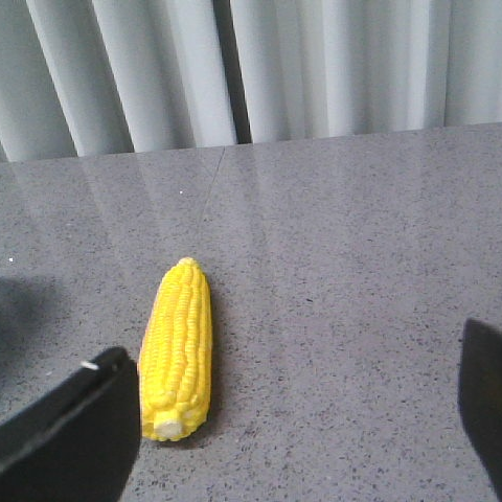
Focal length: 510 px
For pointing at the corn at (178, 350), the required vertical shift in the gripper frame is down.
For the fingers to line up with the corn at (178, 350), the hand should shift 8.0 centimeters left.
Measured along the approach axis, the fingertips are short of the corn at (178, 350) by 19.7 centimeters.
